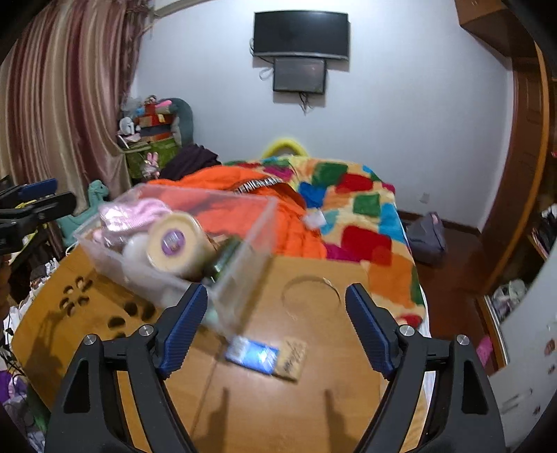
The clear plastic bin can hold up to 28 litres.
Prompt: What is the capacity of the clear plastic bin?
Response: The clear plastic bin can hold up to 28 litres.

Prompt: Which is the far one, the wooden table at pixel column 313, row 401 or the blue packet at pixel column 252, row 354? Answer in JSON.
Response: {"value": "blue packet"}

Prompt: Guess how far the tan card at pixel column 292, row 359 is from the lens. Measure in cm. Answer in JSON.
Response: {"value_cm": 17}

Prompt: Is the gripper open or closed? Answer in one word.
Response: Open

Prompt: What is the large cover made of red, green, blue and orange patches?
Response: It is a patchwork quilt.

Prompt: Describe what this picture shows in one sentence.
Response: A black gripper reaches over a wooden table holding a clear plastic bin of items and a small blue, white and tan object, with a colourful bed and two wall-mounted screens behind.

Prompt: Which has the larger distance to the camera, the point at column 186, row 178 or the spot at pixel column 174, row 242? Answer in JSON.
Response: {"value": "point at column 186, row 178"}

Prompt: Looking at this photo, what's the depth of the patchwork quilt at pixel column 352, row 209 in cm? Answer in JSON.
Response: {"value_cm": 68}

